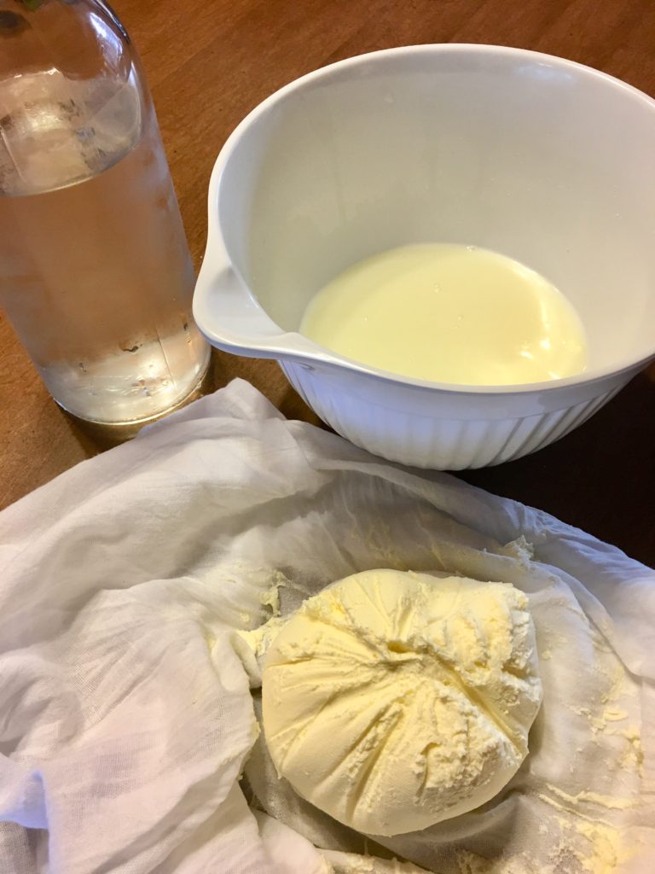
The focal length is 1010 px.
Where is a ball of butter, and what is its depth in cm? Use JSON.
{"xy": [401, 698], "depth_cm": 33.5}
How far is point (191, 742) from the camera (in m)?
0.341
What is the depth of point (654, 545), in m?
0.378
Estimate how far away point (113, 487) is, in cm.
38.1
